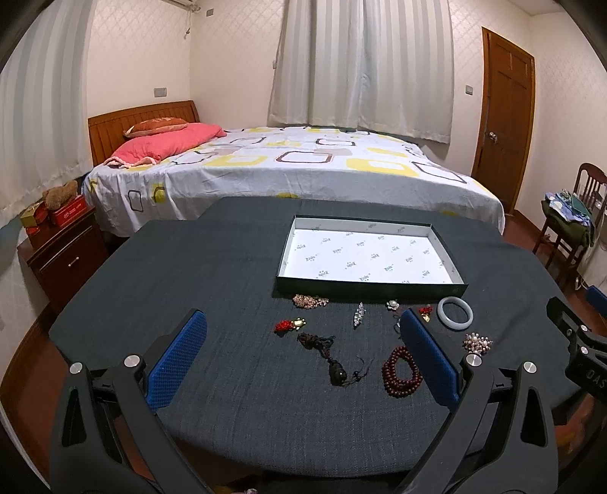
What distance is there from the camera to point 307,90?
1705mm

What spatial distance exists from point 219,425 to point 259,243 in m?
0.356

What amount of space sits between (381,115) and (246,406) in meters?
2.097

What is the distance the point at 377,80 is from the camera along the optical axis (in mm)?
1531

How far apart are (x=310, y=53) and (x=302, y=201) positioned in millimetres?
1697

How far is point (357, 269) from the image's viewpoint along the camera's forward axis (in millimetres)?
412

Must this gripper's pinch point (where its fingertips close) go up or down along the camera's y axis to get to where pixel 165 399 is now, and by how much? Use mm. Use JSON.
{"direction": "down", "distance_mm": 23}

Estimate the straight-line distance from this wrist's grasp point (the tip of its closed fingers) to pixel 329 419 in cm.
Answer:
17.1

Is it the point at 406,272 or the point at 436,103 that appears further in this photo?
the point at 436,103

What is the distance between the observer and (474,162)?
180.5 cm

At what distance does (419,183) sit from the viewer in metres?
0.683

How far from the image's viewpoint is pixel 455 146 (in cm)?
176.8

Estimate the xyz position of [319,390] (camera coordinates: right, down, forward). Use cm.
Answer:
(1.8, 16.6, 23.3)

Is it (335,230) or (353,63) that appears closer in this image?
(335,230)

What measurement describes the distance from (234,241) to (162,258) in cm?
16.5

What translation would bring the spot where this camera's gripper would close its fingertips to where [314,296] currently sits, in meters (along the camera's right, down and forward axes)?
(0.017, 0.044, 0.229)

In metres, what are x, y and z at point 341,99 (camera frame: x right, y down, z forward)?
(0.320, -1.234, 1.696)

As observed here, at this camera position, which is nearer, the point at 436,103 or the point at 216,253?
the point at 216,253

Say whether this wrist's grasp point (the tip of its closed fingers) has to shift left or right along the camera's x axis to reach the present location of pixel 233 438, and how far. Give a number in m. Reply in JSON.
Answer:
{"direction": "left", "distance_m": 0.074}

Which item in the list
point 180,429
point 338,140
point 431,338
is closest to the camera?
point 431,338

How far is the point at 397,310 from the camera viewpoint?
1.088 ft

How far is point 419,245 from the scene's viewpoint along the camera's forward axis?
478 mm

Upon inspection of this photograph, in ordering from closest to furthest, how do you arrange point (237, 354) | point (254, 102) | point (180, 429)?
point (180, 429) → point (237, 354) → point (254, 102)

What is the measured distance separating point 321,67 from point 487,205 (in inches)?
66.29

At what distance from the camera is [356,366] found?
0.257m

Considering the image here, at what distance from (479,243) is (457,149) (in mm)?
1898

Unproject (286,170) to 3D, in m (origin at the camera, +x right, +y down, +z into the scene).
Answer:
(-0.058, -0.248, 0.747)
